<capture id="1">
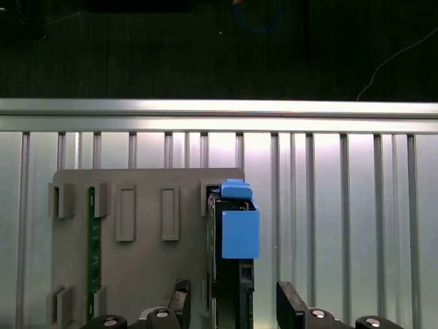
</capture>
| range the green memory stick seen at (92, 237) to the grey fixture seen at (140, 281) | 0.069 m |
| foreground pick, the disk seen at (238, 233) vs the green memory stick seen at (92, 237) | The disk |
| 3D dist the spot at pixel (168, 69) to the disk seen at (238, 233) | 1.049 m |
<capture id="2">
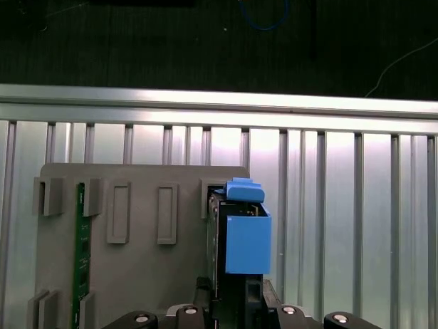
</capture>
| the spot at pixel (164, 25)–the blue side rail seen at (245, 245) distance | 1.136 m |
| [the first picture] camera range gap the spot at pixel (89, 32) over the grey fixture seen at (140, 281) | 0.802 m |
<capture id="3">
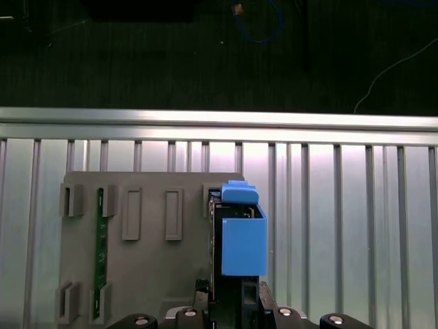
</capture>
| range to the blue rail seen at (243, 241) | 0.117 m |
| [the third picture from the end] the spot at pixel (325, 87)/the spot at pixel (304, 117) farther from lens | The spot at pixel (325, 87) |
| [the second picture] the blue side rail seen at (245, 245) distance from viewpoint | 0.126 m |
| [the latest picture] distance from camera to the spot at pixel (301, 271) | 0.327 m |
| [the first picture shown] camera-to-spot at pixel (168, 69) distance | 1.098 m |
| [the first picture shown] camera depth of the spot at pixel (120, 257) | 0.296 m |
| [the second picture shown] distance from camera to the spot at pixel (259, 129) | 0.292 m |
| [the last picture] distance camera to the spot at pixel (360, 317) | 0.325 m |
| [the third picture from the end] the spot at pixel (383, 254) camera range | 0.316 m |
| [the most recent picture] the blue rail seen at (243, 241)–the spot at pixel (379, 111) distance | 1.283 m |
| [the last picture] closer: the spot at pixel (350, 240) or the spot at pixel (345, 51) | The spot at pixel (350, 240) |
